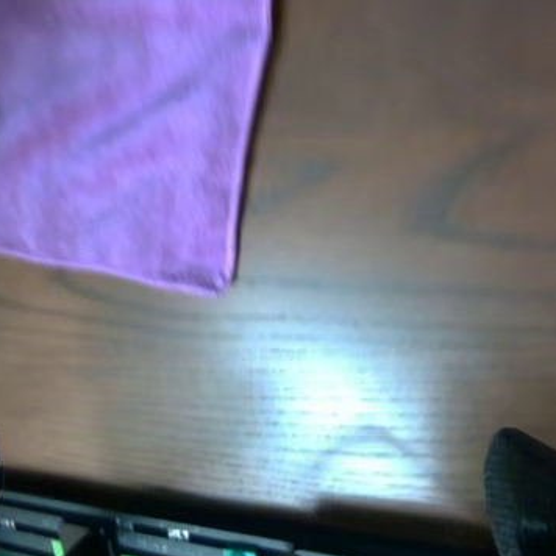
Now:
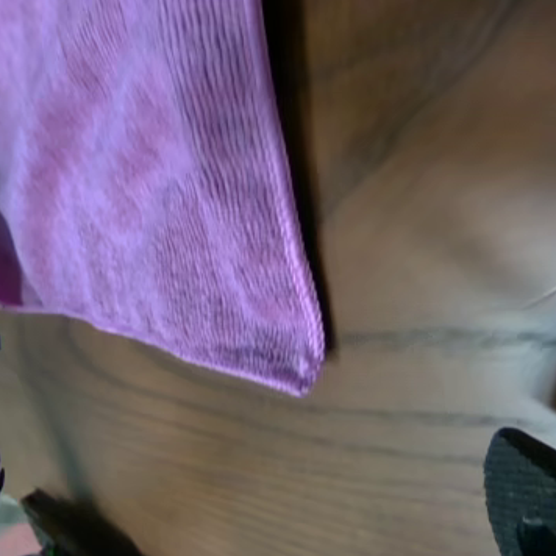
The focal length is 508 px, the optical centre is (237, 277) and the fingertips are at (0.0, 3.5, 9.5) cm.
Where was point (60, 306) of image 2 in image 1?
out of view
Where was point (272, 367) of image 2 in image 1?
[200, 283]
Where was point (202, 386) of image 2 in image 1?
[112, 305]
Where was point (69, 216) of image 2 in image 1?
[35, 178]
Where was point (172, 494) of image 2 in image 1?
[43, 393]
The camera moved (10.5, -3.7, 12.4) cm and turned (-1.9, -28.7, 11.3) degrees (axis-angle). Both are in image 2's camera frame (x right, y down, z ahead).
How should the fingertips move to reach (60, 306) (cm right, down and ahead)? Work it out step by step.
Same point in image 1: out of view, so can't triangulate
Estimated depth ≈ 27.7 cm
Right of the camera = (x − centre x) × depth / focal length = (60 − 237) × 27.7 / 508 = -9.7 cm
Down from the camera = (y − centre y) × depth / focal length = (306 − 277) × 27.7 / 508 = 1.6 cm
From the fingertips = (right, down, depth) − fingertips = (-9.7, 1.6, 27.7) − (0.0, 3.5, 9.5) = (-9.7, -1.9, 18.2) cm
Is that point where the fingertips would close? no
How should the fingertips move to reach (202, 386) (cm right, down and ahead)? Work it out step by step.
Same point in image 1: (112, 305)
Lens distortion: small
Corrected for the turn = (112, 305) rotated by (1.9, 28.7, -11.3) degrees = (377, 286)
Shift in x = 377 − 202 = 175 px
Pixels from centre = 377 − 237 = 140 px
Depth = (focal length × move right − pixels from centre × move ahead) / shift = (508 × 10.5 − 140 × 12.4) / 175 = (5334 − 1736) / 175 = 3598 / 175 = 20.6 cm
Right of the camera = (x − centre x) × depth / focal length = (202 − 237) × 20.6 / 508 = -1.4 cm
Down from the camera = (y − centre y) × depth / focal length = (386 − 277) × 20.6 / 508 = 4.4 cm
From the fingertips = (right, down, depth) − fingertips = (-1.4, 4.4, 20.6) − (0.0, 3.5, 9.5) = (-1.4, 0.9, 11.1) cm
Is that point where the fingertips would close? no
